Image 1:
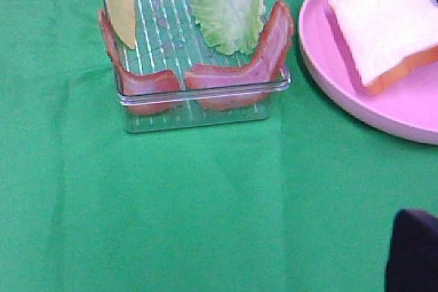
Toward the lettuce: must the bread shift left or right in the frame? left
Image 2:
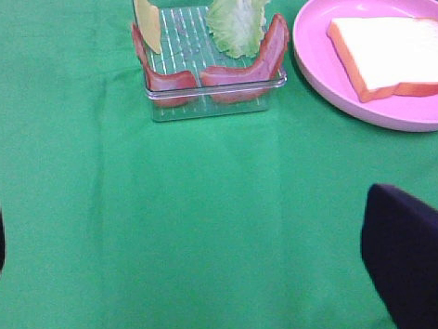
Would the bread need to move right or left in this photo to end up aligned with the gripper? left
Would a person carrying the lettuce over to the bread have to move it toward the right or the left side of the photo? right
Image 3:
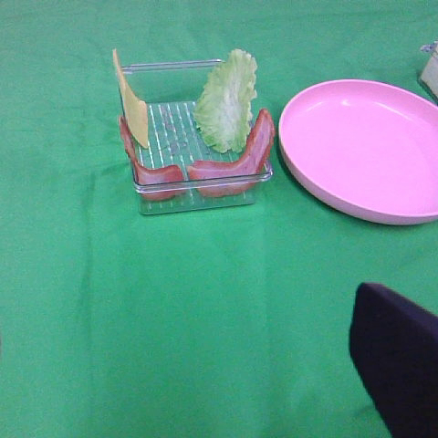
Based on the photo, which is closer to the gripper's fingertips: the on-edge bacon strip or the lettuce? on-edge bacon strip
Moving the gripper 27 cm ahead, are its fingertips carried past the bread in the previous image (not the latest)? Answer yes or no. No
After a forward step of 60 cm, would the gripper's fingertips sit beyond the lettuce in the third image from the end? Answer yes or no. Yes
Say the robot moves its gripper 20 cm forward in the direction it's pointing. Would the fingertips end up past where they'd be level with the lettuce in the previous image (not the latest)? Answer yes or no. No
